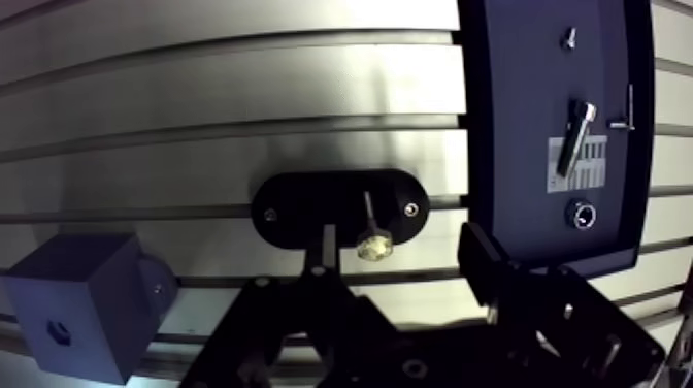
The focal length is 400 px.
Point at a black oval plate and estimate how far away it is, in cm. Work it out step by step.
Location: (293, 206)
Edge pixels: (250, 212), (430, 205)
Apparent size = √((430 − 250)² + (212 − 205)²) = 180 px
True size ≈ 10.4 cm
Depth = focal length × true size ÷ apparent size = 400 × 10.4 ÷ 180 = 23.1 cm
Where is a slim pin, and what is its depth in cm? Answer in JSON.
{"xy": [368, 219], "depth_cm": 21.2}
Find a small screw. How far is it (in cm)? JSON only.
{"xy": [567, 38], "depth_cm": 19.6}
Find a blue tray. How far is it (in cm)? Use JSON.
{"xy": [515, 112], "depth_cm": 21.4}
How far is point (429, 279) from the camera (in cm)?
25.6
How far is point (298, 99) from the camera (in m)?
0.219
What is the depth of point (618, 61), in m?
0.201
